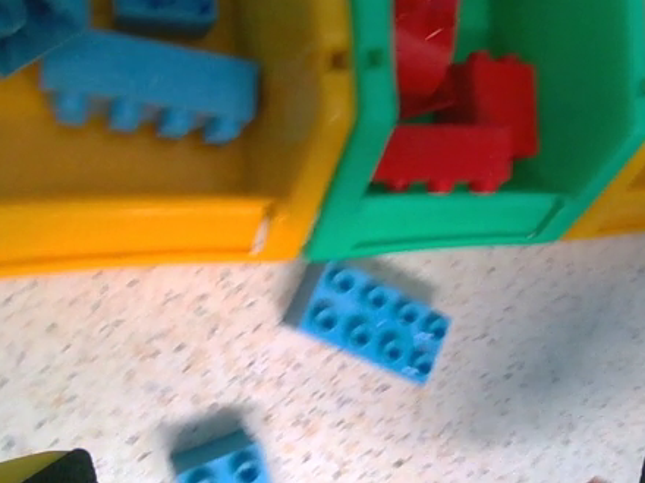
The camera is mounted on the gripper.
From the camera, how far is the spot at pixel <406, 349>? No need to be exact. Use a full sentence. The camera's distance to the spot at pixel <406, 349> comes out to 23 cm.
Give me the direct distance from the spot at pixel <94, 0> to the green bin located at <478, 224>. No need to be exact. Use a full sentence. The 3D distance between the spot at pixel <94, 0> and the green bin located at <478, 224> comes to 16 cm.
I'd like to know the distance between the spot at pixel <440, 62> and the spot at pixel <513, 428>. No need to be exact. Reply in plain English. Straight-line distance, the spot at pixel <440, 62> to the spot at pixel <513, 428>: 18 cm.
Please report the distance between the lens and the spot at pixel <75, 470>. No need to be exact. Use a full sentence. Seen from the camera, the spot at pixel <75, 470> lies at a depth of 9 cm.
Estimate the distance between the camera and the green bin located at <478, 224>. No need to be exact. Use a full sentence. From where the picture was taken, the green bin located at <478, 224> is about 22 cm away.
